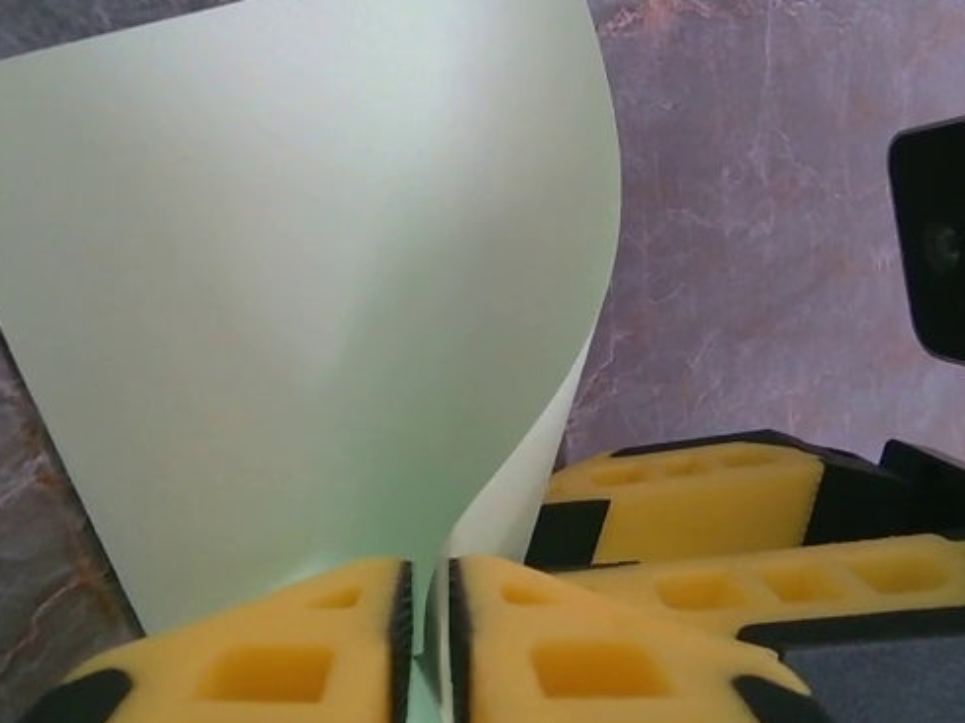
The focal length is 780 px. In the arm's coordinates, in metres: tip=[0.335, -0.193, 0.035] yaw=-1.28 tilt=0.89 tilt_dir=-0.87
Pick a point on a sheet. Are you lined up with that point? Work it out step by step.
Sheet: pixel (274, 264)
Going straight down, the gripper lands at: (308, 536)
Gap right in the picture ≈ -0.003 m
Gap up in the picture ≈ 0.039 m
Picture right, in the arm's axes = (cos(yaw), sin(yaw)) = (cos(-1.28), sin(-1.28)) = (0.287, -0.958)
Picture up, in the arm's axes = (-sin(yaw), cos(yaw)) = (0.958, 0.287)
Move = gap right × picture right + gap up × picture up = -0.003 × (0.287, -0.958) + 0.039 × (0.958, 0.287) = (0.037, 0.014) m
New position = tip + move = (0.335, -0.193) + (0.037, 0.014) = (0.372, -0.179) m
Distance to move = √(0.037² + 0.014²) = 0.040 m
Lined up (within 0.02 m)? 0.040 ≥ 0.02, so no
